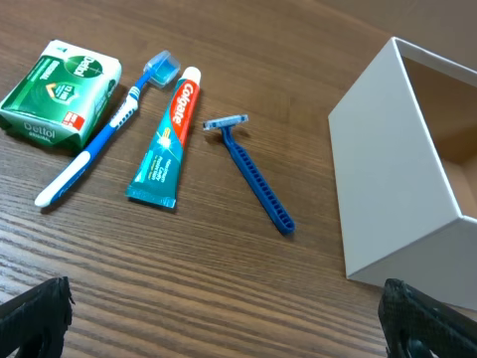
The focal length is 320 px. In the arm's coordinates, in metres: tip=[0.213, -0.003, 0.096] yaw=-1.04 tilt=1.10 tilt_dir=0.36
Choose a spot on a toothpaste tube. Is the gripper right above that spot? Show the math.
Toothpaste tube: pixel (152, 187)
Spot straight below the gripper: (164, 348)
Gap right in the image ≈ -0.022 m
Gap up in the image ≈ 0.100 m
Image right, in the arm's axes = (cos(yaw), sin(yaw)) = (cos(-1.04), sin(-1.04)) = (0.506, -0.862)
Image up, in the arm's axes = (-sin(yaw), cos(yaw)) = (0.862, 0.506)
Move = gap right × image right + gap up × image up = -0.022 × (0.506, -0.862) + 0.100 × (0.862, 0.506) = (0.075, 0.070) m
Goal = tip + move = (0.213, -0.003) + (0.075, 0.070) = (0.288, 0.067) m
Length of the move = √(0.075² + 0.070²) = 0.103 m
Lined up (within 0.02 m)? 0.103 ≥ 0.02, so no
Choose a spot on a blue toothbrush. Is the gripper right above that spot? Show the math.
Blue toothbrush: pixel (159, 73)
Spot straight below the gripper: (164, 348)
Gap right in the image ≈ -0.033 m
Gap up in the image ≈ 0.222 m
Image right, in the arm's axes = (cos(yaw), sin(yaw)) = (cos(-1.04), sin(-1.04)) = (0.506, -0.862)
Image up, in the arm's axes = (-sin(yaw), cos(yaw)) = (0.862, 0.506)
Move = gap right × image right + gap up × image up = -0.033 × (0.506, -0.862) + 0.222 × (0.862, 0.506) = (0.175, 0.141) m
Goal = tip + move = (0.213, -0.003) + (0.175, 0.141) = (0.388, 0.138) m
Length of the move = √(0.175² + 0.141²) = 0.225 m
Lined up (within 0.02 m)? 0.225 ≥ 0.02, so no
